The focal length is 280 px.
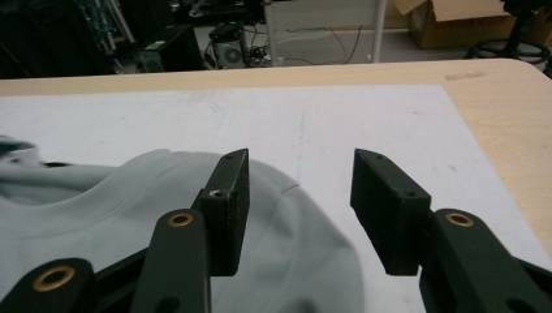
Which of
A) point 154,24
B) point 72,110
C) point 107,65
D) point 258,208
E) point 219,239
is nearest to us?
point 219,239

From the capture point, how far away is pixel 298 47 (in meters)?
2.10

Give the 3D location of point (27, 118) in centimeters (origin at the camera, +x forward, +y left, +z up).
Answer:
(29.9, 26.4, 4.0)

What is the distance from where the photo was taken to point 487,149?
218mm

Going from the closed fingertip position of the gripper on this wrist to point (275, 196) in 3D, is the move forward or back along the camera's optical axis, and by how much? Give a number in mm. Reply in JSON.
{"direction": "forward", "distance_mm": 54}

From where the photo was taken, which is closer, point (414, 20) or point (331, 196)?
point (331, 196)

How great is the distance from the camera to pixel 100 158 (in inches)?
9.12

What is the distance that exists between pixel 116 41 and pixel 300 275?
2432 mm

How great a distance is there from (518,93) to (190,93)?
12.84 inches

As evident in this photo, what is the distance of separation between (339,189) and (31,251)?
0.19 meters

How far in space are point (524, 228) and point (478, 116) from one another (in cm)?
13.5

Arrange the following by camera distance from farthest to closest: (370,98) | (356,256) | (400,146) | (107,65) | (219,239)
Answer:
(107,65) > (370,98) > (400,146) > (356,256) > (219,239)

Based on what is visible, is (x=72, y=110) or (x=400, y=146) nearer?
(x=400, y=146)

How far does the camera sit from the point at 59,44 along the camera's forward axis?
1.56 m

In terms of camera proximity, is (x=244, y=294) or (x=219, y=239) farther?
(x=244, y=294)

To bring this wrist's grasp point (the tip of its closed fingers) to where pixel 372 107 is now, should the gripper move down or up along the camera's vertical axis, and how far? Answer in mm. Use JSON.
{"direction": "up", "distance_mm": 48}

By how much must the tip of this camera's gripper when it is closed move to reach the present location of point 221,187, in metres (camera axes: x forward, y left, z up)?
(-0.036, 0.023, -0.002)

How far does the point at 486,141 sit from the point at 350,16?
1482 millimetres

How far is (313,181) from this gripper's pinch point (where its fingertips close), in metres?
0.08

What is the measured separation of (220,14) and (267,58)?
3.142 ft

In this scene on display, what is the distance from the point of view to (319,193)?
0.588ft

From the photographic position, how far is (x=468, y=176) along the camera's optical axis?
17.7cm

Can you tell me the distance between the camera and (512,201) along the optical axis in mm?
161

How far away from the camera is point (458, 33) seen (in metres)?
1.73

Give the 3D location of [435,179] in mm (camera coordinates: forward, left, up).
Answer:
(178, -101, -15)

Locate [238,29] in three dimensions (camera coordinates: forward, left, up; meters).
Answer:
(1.494, 0.196, 0.668)

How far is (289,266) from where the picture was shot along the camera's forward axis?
128mm
